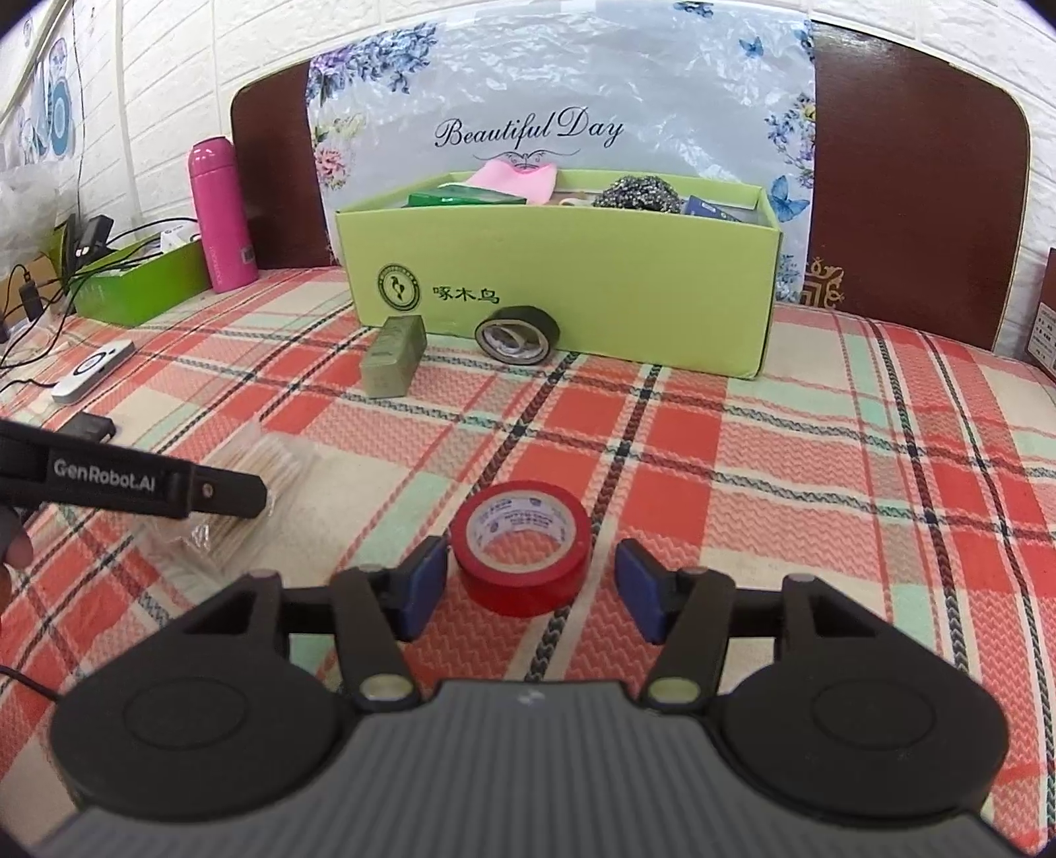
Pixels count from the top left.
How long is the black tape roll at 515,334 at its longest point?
0.050 m
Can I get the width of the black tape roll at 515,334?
0.034 m
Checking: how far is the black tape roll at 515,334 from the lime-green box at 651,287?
0.082 m
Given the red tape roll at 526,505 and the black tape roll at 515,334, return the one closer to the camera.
the red tape roll
